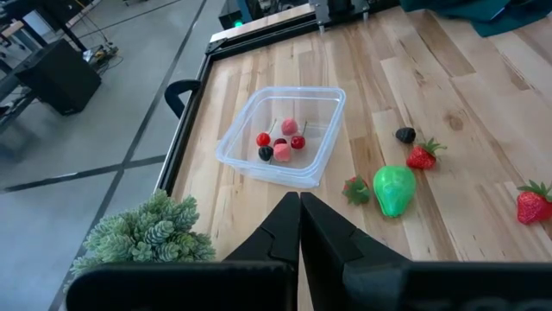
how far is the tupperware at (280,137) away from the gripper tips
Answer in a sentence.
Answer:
Measured at the fingertips, my distance to the tupperware at (280,137) is 399 millimetres.
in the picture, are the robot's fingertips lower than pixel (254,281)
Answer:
No.
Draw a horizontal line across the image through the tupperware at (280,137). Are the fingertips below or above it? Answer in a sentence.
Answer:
In the image, the fingertips are below the tupperware at (280,137).
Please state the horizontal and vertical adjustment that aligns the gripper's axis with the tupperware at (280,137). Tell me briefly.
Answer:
Move 7 millimetres left and 82 millimetres down.
